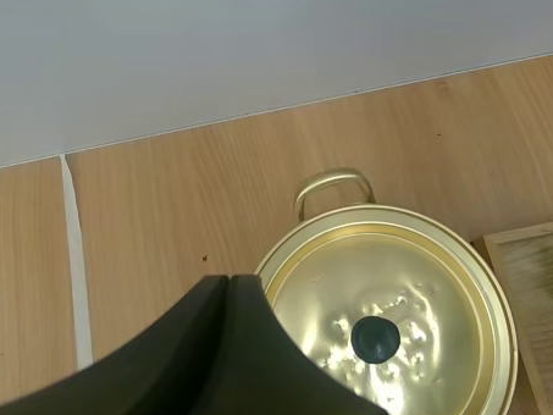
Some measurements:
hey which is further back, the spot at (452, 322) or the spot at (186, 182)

spot at (186, 182)

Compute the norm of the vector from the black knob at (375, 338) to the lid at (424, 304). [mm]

49

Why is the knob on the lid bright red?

The knob isn't red; it's a dark, blackish colour.

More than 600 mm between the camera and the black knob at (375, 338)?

No

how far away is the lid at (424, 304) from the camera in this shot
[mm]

298

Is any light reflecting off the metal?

Yes, there are bright highlights on the shiny metal lid.

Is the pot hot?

I can't tell the pot's temperature from the photo.

